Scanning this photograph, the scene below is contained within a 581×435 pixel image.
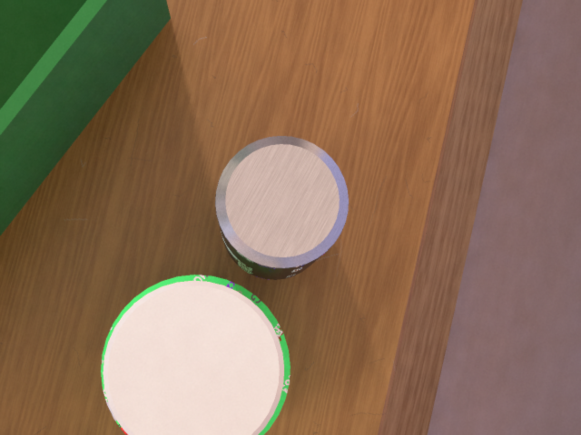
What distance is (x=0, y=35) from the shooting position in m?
0.593

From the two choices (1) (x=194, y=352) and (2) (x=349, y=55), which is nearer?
(1) (x=194, y=352)

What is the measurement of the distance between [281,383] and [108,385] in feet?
0.220

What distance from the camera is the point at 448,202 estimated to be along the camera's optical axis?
1540 mm

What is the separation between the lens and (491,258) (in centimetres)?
136.5

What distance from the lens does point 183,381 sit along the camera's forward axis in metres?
0.450

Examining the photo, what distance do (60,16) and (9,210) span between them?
10.5 centimetres

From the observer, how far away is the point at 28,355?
1.908 feet

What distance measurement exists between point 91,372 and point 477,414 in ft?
2.411

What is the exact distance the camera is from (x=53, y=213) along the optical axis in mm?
589

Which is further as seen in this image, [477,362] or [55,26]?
[477,362]

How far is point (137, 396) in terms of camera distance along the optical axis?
449 mm

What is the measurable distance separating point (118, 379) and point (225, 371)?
0.136ft

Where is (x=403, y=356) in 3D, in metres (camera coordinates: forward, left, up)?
(1.520, -0.147, -0.182)

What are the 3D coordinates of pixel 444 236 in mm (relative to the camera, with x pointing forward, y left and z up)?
(1536, -203, -25)

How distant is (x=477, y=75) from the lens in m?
1.557

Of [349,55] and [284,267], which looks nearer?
[284,267]

